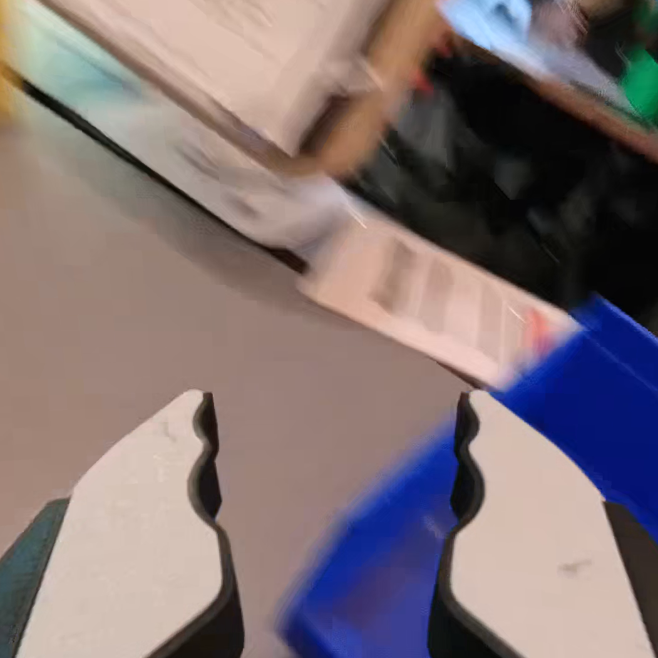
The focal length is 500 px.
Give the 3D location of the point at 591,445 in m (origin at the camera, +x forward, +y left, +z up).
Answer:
(0.367, -0.199, -0.091)

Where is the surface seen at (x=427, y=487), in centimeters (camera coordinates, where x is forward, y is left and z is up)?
(23.2, -4.8, -7.8)

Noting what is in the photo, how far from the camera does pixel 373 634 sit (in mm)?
223

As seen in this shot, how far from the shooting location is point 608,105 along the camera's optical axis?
1.447 m

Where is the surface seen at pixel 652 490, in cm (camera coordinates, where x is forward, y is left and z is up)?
(34.6, -23.5, -12.0)

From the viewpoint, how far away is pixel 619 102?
1516 mm

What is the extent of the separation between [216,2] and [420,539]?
13.87 inches

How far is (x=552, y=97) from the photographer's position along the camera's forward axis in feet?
4.585

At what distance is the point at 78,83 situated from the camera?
1.797 feet

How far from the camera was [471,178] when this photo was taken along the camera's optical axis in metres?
2.092

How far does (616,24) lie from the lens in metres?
1.902

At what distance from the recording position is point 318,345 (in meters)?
0.380

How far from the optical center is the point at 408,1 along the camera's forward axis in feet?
1.093
